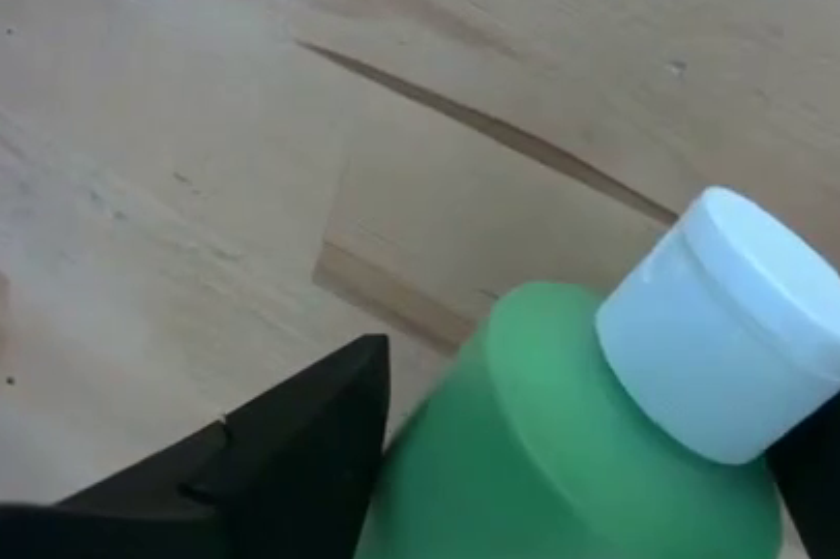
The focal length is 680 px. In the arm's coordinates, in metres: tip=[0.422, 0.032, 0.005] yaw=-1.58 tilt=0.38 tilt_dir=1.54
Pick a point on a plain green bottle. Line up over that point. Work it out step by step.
Plain green bottle: pixel (561, 520)
Spot straight below the gripper: (585, 365)
Gap right in the picture ≈ 0.008 m, after correcting for the viewing angle (in raw pixels, the point is left of the landing spot)
Gap up in the picture ≈ 0.001 m
Picture right, in the arm's axes = (cos(yaw), sin(yaw)) = (cos(-1.58), sin(-1.58)) = (-0.009, -1.000)
Picture up, in the arm's axes = (-sin(yaw), cos(yaw)) = (1.000, -0.009)
Move = gap right · picture right + gap up · picture up = 0.008 · (-0.009, -1.000) + 0.001 · (1.000, -0.009) = (0.001, -0.008) m
New position = tip + move = (0.422, 0.032) + (0.001, -0.008) = (0.423, 0.024) m
Distance to move = √(0.001² + (-0.008)²) = 0.008 m
Lined up before moving (within 0.02 m)? 0.008 < 0.02, so yes
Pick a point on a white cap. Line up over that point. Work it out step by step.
White cap: pixel (737, 334)
Spot straight below the gripper: (585, 365)
Gap right in the picture ≈ 0.024 m
Gap up in the picture ≈ 0.020 m
Picture right, in the arm's axes = (cos(yaw), sin(yaw)) = (cos(-1.58), sin(-1.58)) = (-0.009, -1.000)
Picture up, in the arm's axes = (-sin(yaw), cos(yaw)) = (1.000, -0.009)
Move = gap right · picture right + gap up · picture up = 0.024 · (-0.009, -1.000) + 0.020 · (1.000, -0.009) = (0.020, -0.024) m
New position = tip + move = (0.422, 0.032) + (0.020, -0.024) = (0.442, 0.008) m
Distance to move = √(0.020² + (-0.024)²) = 0.031 m
Lined up before moving (within 0.02 m)? 0.031 ≥ 0.02, so no
